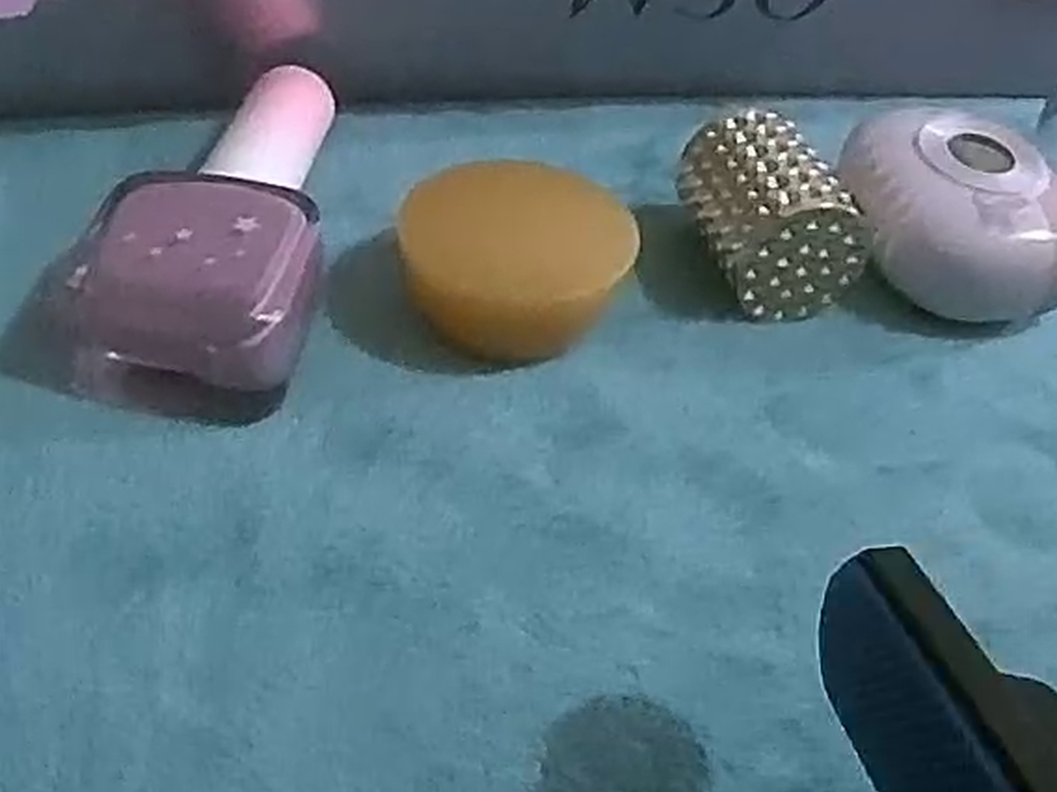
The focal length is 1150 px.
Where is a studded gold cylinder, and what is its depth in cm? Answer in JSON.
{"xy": [771, 216], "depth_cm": 18.0}
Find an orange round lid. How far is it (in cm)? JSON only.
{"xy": [518, 248], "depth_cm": 17.7}
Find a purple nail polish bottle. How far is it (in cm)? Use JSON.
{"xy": [203, 270], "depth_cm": 16.3}
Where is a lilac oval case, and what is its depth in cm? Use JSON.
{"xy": [963, 211], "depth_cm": 18.4}
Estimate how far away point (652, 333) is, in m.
0.186
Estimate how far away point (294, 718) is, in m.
0.127
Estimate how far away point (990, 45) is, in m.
0.248
